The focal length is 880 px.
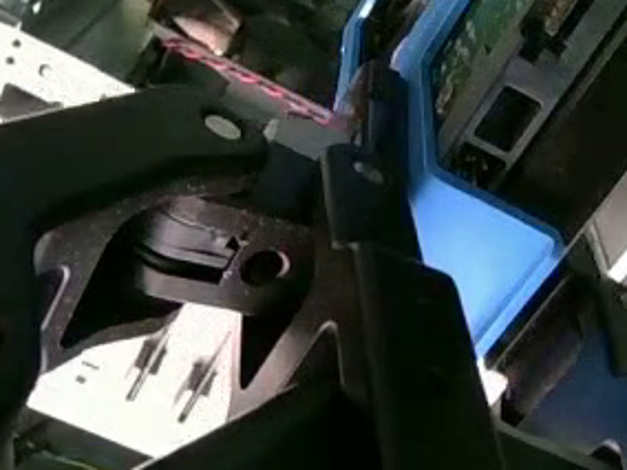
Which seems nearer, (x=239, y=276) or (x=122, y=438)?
(x=239, y=276)

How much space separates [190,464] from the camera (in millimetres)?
74

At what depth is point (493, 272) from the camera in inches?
5.31

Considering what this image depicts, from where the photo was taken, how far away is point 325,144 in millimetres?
127

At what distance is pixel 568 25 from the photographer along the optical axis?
124 millimetres

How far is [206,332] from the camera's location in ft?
1.871

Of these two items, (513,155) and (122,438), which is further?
(122,438)

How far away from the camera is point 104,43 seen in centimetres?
36.4

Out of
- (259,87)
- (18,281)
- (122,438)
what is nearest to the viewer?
(18,281)

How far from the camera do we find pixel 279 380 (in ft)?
0.351

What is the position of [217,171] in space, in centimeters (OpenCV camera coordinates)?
(-1.1, -0.8, 10.8)

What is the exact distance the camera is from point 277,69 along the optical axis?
13.20 inches

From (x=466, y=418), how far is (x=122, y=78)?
25.5cm

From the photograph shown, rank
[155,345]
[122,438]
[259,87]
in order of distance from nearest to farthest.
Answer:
[259,87] < [155,345] < [122,438]

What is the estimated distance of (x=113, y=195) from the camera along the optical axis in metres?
0.093

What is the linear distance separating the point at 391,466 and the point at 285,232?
49 mm

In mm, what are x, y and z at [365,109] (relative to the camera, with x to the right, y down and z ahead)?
(9, -22, 151)

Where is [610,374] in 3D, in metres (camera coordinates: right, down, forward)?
(0.039, 0.018, 0.111)

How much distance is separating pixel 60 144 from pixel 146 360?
494 mm

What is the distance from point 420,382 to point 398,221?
0.034 meters

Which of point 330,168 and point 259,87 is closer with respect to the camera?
point 330,168

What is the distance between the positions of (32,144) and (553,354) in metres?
0.078

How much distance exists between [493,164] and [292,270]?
0.040 metres
